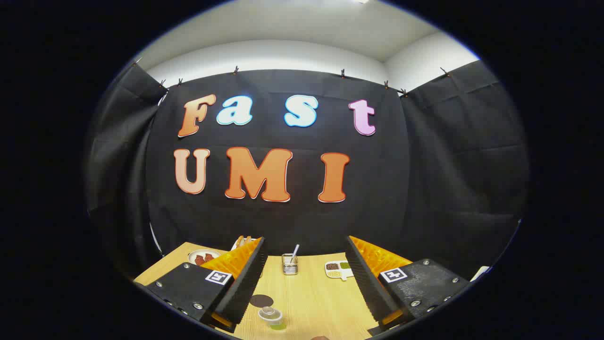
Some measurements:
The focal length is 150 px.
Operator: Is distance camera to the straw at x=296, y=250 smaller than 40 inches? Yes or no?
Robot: yes
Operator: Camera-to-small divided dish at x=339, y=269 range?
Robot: 23.8 inches
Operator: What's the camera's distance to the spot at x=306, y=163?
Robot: 30.5 inches
